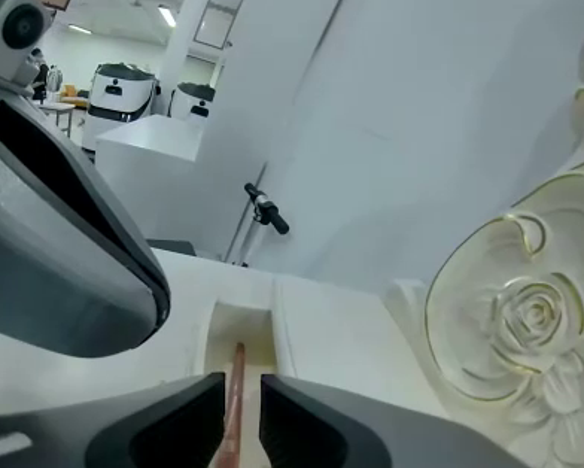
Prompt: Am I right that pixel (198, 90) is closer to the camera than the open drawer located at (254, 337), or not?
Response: No

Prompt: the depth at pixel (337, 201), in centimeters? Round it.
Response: 41 centimeters

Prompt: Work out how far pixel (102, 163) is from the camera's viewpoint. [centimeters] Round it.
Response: 63 centimeters

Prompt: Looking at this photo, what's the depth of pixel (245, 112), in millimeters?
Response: 717 millimeters

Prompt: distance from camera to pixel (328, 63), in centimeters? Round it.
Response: 58 centimeters

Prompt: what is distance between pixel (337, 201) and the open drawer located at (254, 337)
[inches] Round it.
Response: 12 inches

